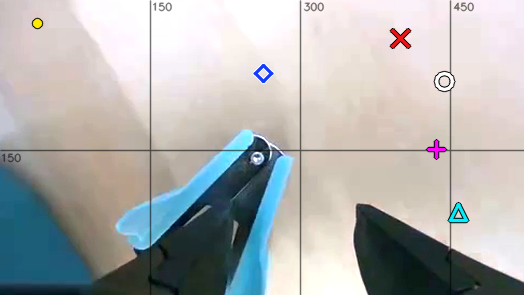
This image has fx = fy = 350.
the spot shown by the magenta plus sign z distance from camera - 0.093 m
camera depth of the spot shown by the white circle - 0.088 m
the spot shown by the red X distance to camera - 0.088 m
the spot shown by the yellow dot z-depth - 0.105 m
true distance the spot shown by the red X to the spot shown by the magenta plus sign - 0.031 m
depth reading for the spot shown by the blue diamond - 0.096 m
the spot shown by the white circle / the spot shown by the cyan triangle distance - 0.036 m
